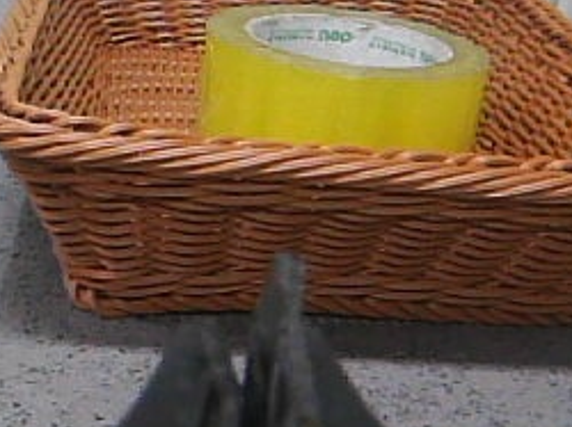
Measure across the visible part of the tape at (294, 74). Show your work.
Actual size: about 10.3 cm
Opposite edges: (204, 69), (483, 85)
Size in the image = sqrt((483 - 204)^2 + (85 - 69)^2) = 279 px
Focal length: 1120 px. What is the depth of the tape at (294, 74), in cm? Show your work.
Depth = focal length * actual size / size in the image = 1120 * 10.3 / 279 = 41.3 cm
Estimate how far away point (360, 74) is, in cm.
38.7
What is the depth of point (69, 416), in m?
0.29
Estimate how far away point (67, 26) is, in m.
0.50
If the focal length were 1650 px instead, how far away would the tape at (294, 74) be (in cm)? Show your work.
Depth = focal length * actual size / size in the image = 1650 * 10.3 / 279 = 60.9 cm
